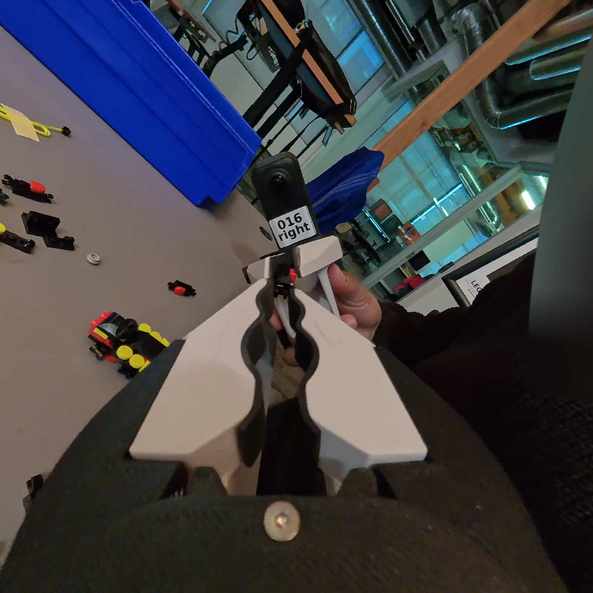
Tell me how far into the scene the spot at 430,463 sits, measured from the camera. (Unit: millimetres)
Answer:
62 millimetres
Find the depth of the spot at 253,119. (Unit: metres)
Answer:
1.530 metres
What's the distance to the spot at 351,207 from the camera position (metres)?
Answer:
1.618 metres
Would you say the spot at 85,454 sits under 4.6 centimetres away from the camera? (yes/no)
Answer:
no
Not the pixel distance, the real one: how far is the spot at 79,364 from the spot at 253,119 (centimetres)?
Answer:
163.6 centimetres
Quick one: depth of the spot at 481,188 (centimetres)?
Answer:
475.8 centimetres
